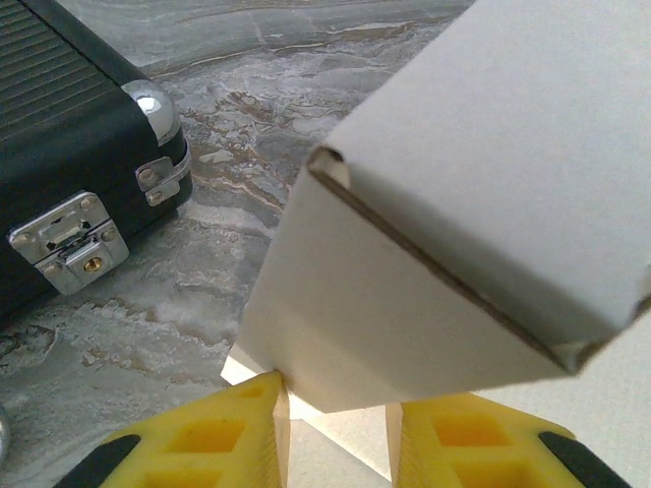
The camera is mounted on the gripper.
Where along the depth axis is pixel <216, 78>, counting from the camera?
Roughly 23.4 centimeters

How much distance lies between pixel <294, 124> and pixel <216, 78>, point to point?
Roughly 5.7 centimeters

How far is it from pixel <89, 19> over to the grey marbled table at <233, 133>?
Roughly 13.2 centimeters

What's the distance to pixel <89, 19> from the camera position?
Roughly 24.6 centimeters

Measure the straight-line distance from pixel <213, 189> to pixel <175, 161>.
Roughly 4.8 centimeters

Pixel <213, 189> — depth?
Roughly 19.2 centimeters

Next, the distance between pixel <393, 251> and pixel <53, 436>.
Roughly 14.5 centimeters

